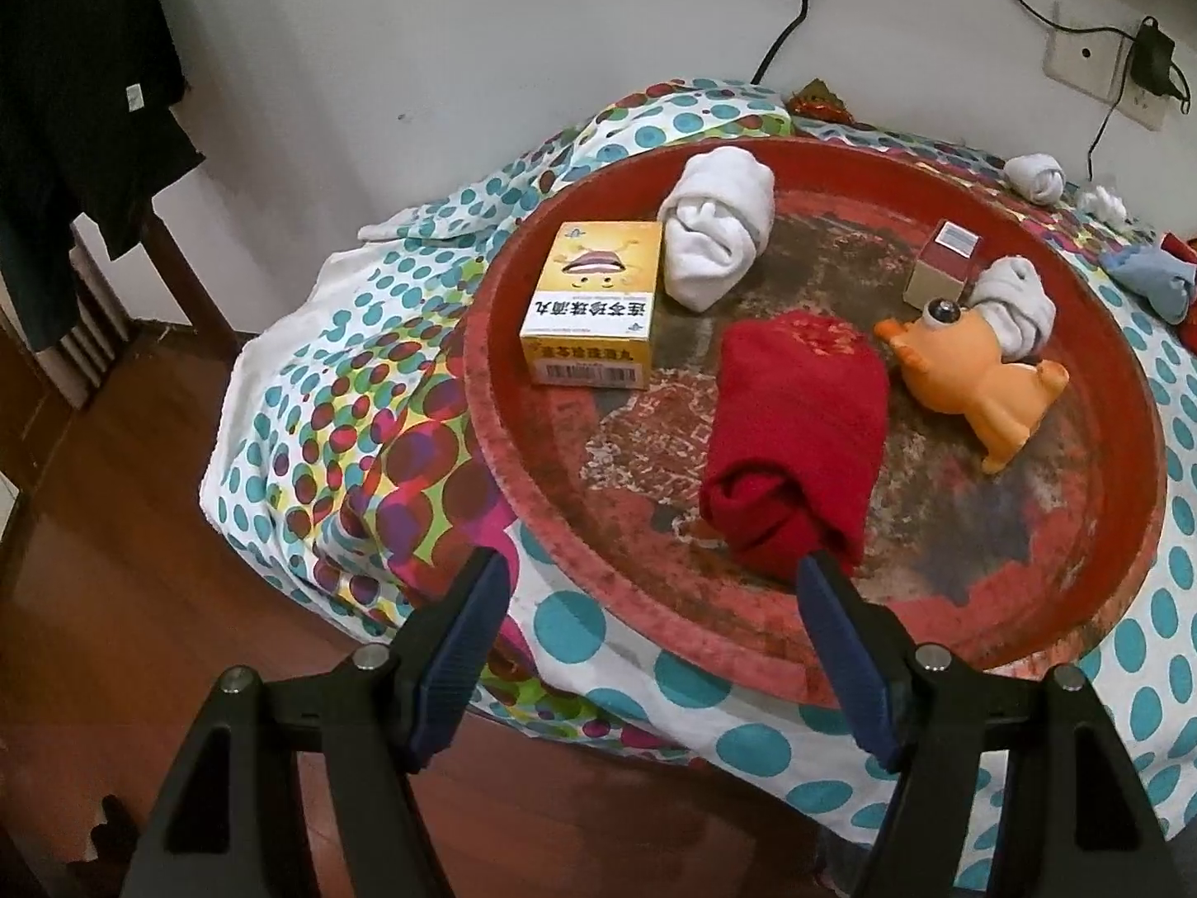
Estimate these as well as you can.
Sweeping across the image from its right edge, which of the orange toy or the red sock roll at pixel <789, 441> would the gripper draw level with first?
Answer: the orange toy
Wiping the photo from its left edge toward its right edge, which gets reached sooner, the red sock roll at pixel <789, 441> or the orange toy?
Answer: the red sock roll
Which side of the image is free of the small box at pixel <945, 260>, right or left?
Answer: left
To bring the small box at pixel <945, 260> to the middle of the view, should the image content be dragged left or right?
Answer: left
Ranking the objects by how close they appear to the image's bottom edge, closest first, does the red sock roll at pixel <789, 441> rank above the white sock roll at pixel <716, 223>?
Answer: yes
